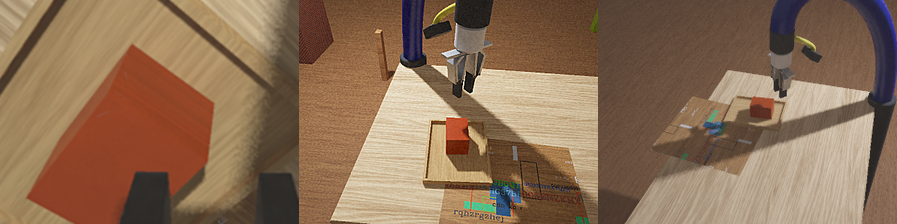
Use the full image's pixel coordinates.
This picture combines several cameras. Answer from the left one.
Looking through the camera, the block at column 124, row 143 is about 195 mm away.
The camera is separated from the tray at column 72, row 66 by 235 mm.
Judging by eye, the spot at pixel column 114, row 155 is 199 mm from the camera.
The depth of the spot at pixel column 175, row 201 is 272 mm.
Measured point to point, the spot at pixel column 224, row 157 and the tray at column 72, row 66 are 90 mm apart.
